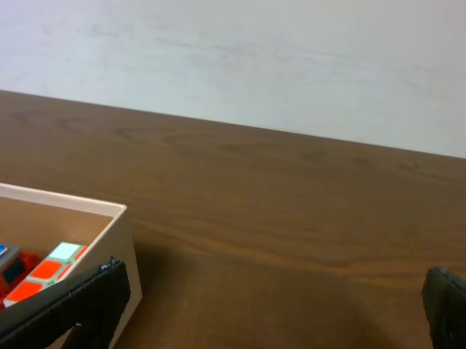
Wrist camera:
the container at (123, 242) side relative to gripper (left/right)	Left.
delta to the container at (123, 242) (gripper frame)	Left 10.8 cm, down 6.8 cm and forward 11.2 cm.
